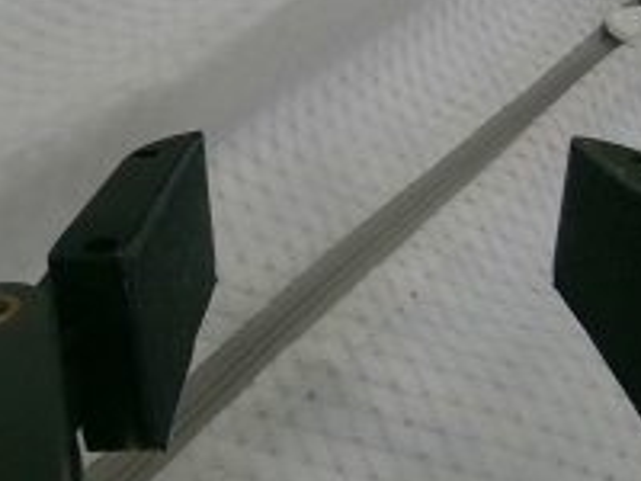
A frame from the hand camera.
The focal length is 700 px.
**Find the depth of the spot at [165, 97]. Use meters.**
0.174 m

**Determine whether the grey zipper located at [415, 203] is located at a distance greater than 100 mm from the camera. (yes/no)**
yes

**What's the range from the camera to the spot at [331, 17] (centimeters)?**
19.5 cm

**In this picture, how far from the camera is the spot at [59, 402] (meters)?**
0.062 m

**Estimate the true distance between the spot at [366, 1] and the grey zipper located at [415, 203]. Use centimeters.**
6.3 cm

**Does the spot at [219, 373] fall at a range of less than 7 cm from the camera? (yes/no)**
no

